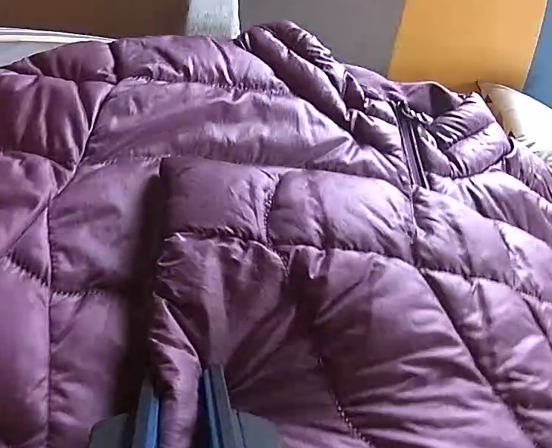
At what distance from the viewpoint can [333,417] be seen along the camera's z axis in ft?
0.397

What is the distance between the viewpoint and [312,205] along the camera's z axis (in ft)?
0.555

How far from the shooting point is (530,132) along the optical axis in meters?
0.790

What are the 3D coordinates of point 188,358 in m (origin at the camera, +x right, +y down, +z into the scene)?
(-0.023, 0.037, 0.118)

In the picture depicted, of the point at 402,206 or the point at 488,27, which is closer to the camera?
the point at 402,206

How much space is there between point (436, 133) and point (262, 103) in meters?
0.112

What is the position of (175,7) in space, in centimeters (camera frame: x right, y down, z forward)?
(-26.1, -64.5, 120.2)

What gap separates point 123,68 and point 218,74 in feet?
0.156

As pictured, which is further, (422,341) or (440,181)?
(440,181)

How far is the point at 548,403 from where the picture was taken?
5.73 inches

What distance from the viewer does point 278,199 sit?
166 millimetres

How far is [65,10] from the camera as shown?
118.9 centimetres

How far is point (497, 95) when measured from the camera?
0.945 metres

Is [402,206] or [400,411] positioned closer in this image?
[400,411]

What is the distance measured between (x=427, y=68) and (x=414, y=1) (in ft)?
0.511

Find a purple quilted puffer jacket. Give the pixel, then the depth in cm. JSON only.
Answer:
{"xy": [326, 257], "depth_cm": 15.3}

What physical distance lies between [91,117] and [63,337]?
10.0 centimetres

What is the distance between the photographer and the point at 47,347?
10.8 centimetres
